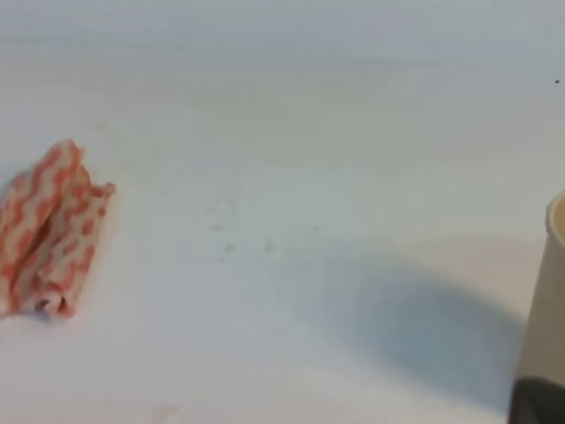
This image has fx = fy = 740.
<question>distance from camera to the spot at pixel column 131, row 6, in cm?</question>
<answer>Depth: 55.9 cm.</answer>
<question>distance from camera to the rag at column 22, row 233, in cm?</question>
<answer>Depth: 36.5 cm.</answer>
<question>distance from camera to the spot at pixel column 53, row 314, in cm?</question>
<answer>Depth: 34.0 cm.</answer>
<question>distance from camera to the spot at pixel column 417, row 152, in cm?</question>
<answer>Depth: 48.9 cm.</answer>
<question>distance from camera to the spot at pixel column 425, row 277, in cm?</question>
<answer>Depth: 39.1 cm.</answer>
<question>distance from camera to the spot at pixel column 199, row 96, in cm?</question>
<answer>Depth: 52.3 cm.</answer>
